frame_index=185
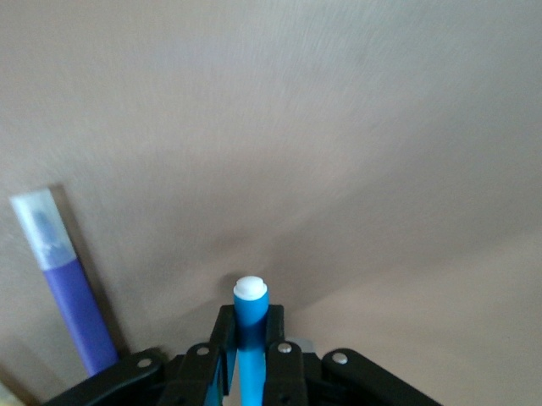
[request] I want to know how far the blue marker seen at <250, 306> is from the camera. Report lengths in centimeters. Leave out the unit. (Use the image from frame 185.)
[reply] 14.3
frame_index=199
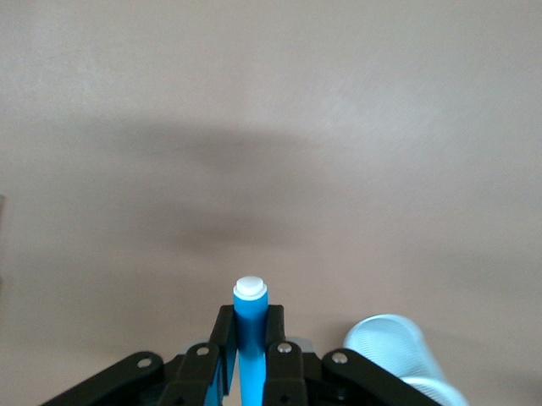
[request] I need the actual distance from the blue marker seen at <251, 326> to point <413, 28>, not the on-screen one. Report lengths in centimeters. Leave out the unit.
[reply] 29.7
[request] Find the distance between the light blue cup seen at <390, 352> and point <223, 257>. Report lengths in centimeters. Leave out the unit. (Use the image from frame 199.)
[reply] 19.1
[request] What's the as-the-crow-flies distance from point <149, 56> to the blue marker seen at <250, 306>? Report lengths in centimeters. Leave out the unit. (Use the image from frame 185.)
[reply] 11.9
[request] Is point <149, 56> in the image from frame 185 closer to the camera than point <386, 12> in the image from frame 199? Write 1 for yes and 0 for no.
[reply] 1
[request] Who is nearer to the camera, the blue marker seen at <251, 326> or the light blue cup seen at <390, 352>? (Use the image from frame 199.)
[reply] blue marker
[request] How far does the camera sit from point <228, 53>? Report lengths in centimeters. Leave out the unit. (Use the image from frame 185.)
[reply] 14.8
